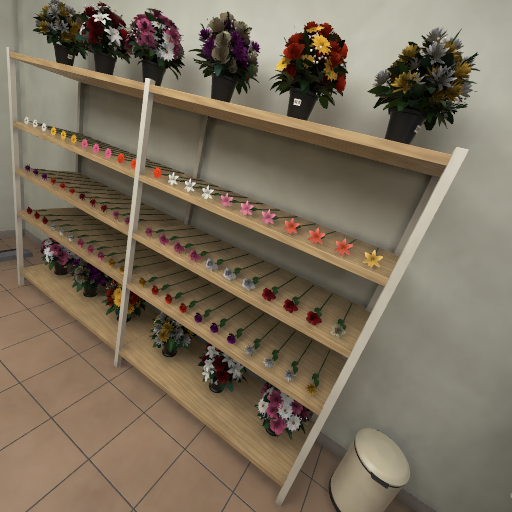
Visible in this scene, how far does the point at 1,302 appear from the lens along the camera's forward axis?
1.932 meters

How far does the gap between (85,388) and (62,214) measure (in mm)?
1322

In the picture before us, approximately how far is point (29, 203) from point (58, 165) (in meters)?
0.713

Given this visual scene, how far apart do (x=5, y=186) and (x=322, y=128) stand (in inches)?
122.36

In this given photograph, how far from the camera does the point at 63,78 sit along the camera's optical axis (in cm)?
206.9

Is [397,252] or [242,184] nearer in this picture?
[397,252]

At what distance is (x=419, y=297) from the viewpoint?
1.211 metres

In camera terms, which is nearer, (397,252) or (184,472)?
(397,252)

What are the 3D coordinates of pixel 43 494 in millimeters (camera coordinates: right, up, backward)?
(-854, -959, -1083)

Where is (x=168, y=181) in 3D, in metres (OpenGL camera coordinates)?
(-0.407, 0.346, -1.252)

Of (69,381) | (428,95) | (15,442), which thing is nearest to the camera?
(428,95)

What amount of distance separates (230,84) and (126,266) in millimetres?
1035

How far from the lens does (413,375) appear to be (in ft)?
4.229

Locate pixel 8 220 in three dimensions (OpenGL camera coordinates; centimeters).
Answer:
(-246.5, 35.4, -268.5)

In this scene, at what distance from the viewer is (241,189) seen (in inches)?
60.22

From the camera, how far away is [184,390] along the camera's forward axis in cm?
152.8

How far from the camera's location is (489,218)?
3.420 feet

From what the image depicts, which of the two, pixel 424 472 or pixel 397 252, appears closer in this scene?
pixel 397 252

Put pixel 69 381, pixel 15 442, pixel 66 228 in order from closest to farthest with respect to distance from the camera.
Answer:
pixel 15 442, pixel 69 381, pixel 66 228

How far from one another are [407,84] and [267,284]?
34.87 inches

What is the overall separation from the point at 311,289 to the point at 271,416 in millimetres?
632

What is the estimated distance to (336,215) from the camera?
1311 mm

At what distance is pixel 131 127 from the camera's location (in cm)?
183.5
